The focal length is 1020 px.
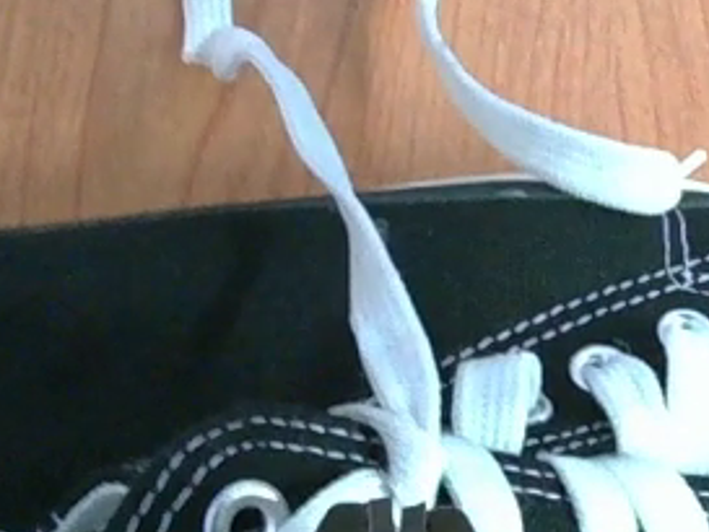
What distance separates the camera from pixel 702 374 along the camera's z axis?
0.502 feet

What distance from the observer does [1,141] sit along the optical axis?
176mm

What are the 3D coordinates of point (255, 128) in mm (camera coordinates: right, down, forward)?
(-18, -26, 190)

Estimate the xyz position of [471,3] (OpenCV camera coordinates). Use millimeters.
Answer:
(25, -56, 212)

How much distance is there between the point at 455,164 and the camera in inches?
7.92

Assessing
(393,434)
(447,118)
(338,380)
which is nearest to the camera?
(393,434)

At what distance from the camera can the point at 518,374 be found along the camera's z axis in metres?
0.141

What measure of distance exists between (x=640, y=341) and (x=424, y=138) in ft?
0.208

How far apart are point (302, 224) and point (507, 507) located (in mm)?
54

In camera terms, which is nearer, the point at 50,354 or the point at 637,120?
the point at 50,354

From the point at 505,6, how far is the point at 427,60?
0.024 meters

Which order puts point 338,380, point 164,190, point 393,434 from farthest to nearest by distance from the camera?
point 164,190 > point 338,380 > point 393,434

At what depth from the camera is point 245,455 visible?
11.5cm

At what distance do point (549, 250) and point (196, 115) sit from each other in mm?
70

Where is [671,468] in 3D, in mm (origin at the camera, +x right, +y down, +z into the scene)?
(44, 28, 140)

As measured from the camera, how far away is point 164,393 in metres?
0.145

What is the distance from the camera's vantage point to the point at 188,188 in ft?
0.603

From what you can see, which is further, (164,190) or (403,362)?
(164,190)

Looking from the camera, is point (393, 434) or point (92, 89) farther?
point (92, 89)

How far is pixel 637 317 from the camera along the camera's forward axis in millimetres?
163

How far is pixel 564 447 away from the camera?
14.1 cm

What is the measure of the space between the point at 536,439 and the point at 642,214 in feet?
0.175
